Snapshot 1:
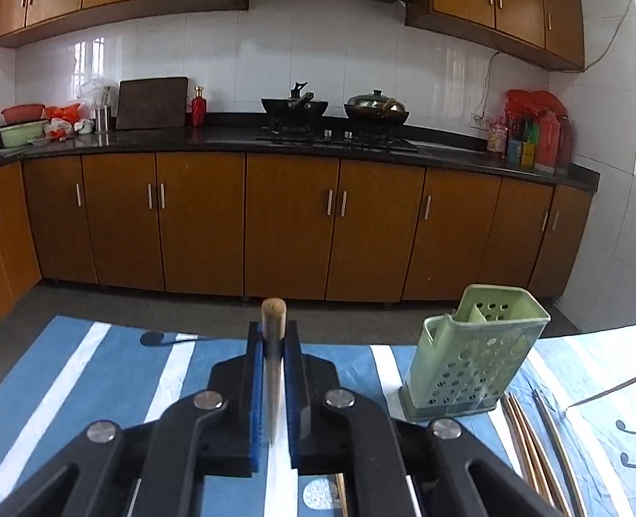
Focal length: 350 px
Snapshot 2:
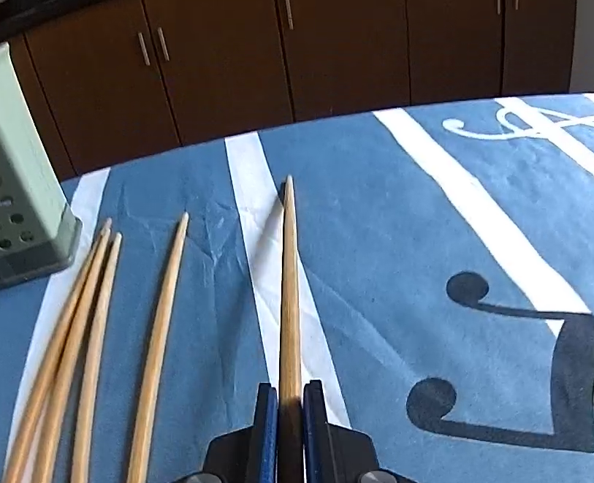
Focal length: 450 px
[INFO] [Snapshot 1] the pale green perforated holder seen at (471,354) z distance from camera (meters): 0.31
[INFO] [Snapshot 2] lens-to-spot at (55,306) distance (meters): 0.24
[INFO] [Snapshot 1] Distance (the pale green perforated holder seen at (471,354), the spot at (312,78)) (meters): 1.74
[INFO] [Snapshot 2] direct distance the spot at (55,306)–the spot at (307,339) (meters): 0.15
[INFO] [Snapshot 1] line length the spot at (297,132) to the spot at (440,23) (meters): 1.00
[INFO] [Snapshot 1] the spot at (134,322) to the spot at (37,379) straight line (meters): 1.17
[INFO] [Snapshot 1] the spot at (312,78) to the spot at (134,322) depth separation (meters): 0.33
